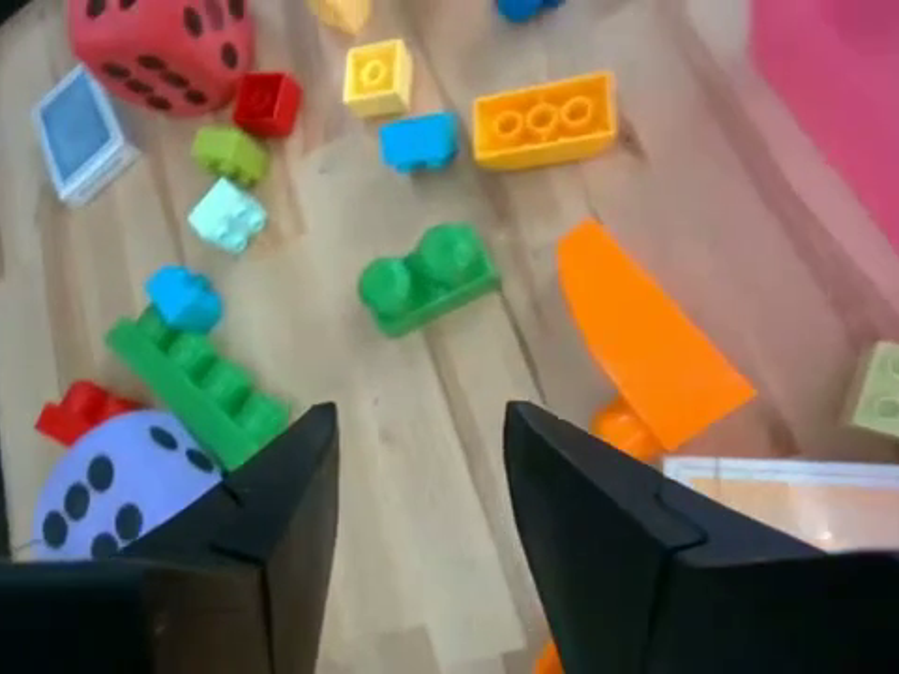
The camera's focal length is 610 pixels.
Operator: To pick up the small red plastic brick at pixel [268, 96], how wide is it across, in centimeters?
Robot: 3.8 centimeters.
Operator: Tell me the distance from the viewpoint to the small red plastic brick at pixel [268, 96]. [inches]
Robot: 14.1 inches.
